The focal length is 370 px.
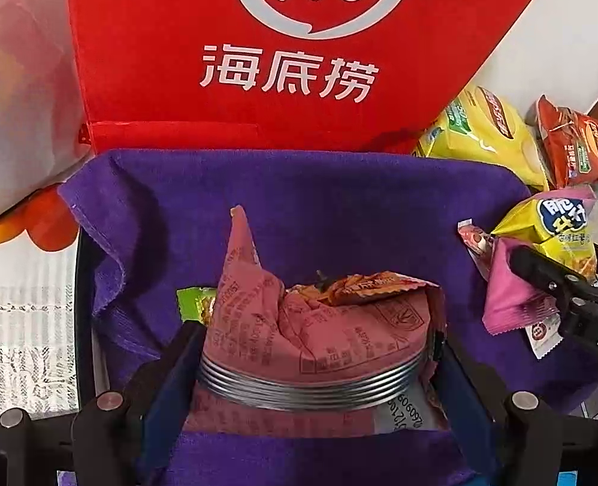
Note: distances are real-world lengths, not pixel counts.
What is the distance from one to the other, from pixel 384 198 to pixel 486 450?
0.21 meters

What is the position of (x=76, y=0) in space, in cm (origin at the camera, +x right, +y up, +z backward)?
(-9.6, 10.1, -11.0)

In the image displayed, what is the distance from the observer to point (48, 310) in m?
0.17

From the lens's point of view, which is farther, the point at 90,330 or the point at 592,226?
the point at 592,226

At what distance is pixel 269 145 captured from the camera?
0.719 feet

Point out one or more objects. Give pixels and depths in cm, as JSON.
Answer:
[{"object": "pink snack packet", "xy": [323, 325], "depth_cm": 10.3}]

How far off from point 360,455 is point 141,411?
0.14 metres

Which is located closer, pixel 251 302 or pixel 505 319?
pixel 251 302

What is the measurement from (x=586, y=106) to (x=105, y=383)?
27.09 inches

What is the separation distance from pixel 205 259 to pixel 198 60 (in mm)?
108

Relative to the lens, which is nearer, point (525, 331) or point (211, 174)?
point (211, 174)

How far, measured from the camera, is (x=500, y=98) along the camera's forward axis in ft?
1.07

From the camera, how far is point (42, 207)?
0.635 ft

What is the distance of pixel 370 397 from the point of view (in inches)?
3.68

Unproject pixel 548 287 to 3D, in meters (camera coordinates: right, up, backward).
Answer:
(0.138, -0.026, -0.170)

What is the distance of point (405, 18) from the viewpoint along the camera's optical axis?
15.2cm

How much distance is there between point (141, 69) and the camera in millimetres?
155

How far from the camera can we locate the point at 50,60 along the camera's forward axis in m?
0.16
